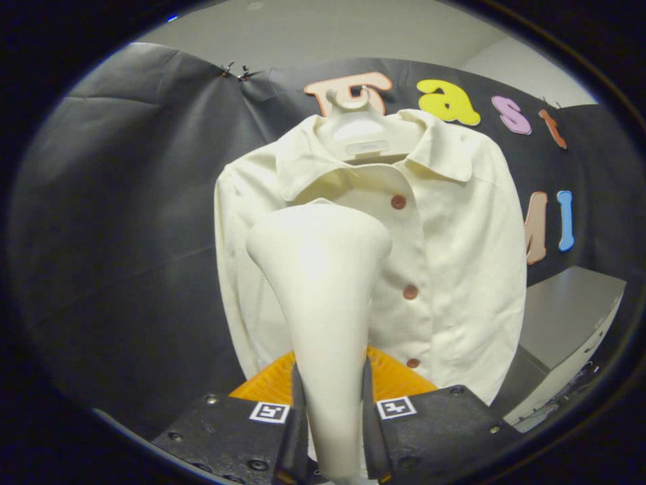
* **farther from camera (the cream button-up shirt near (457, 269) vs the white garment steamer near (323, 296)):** the cream button-up shirt
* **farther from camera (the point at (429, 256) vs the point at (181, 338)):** the point at (181, 338)
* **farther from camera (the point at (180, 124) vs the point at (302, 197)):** the point at (180, 124)
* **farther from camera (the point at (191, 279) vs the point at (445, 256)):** the point at (191, 279)
